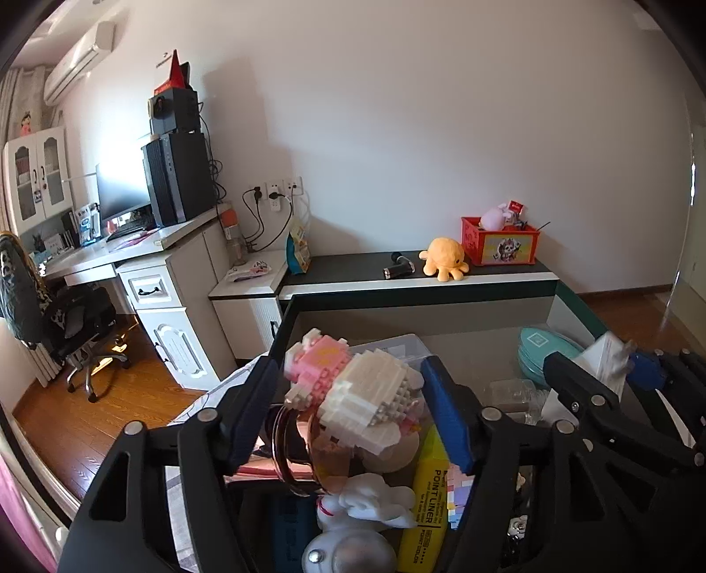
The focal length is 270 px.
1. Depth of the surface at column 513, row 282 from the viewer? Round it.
9 inches
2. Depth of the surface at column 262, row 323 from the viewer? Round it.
41 inches
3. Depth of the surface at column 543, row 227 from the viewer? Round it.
45 inches
